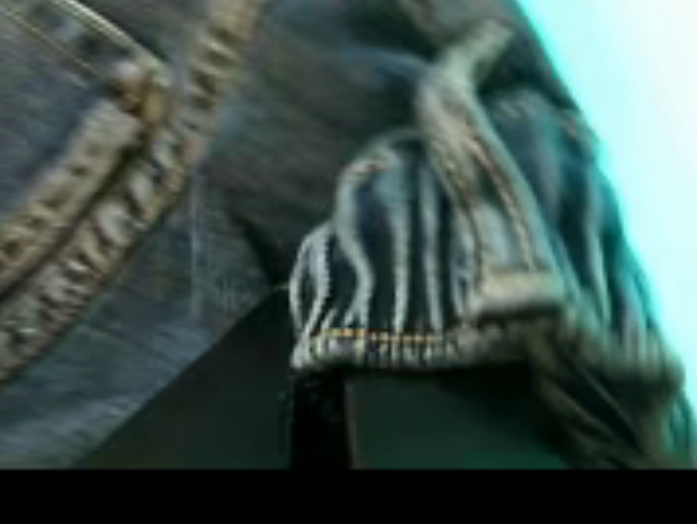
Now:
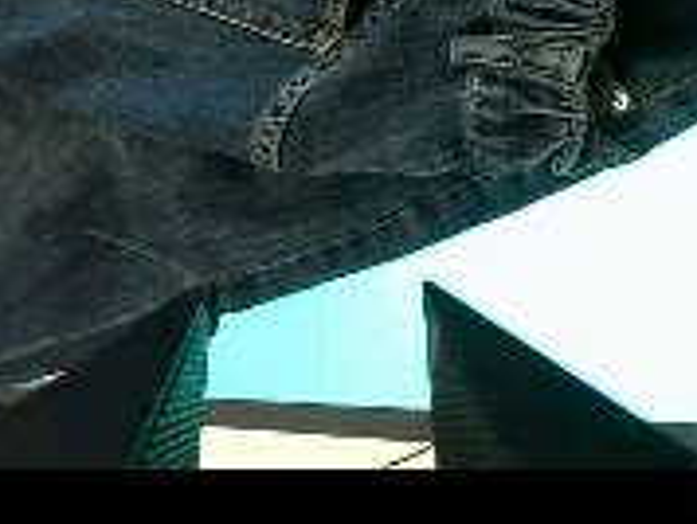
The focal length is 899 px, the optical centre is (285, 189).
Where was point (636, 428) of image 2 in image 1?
on the gripper
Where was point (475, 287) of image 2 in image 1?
out of view
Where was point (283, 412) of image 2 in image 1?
out of view
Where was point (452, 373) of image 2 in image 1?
on the gripper
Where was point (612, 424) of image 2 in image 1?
on the gripper
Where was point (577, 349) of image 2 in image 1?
out of view
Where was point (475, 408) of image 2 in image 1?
on the gripper
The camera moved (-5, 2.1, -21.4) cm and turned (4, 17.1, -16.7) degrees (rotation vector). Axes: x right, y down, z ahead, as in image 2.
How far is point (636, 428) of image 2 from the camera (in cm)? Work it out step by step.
Same point in image 1: it moves with the camera, so can't triangulate
Estimated depth: about 10.9 cm
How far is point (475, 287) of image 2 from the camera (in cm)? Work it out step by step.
Same point in image 1: out of view, so can't triangulate
Estimated depth: about 40.2 cm
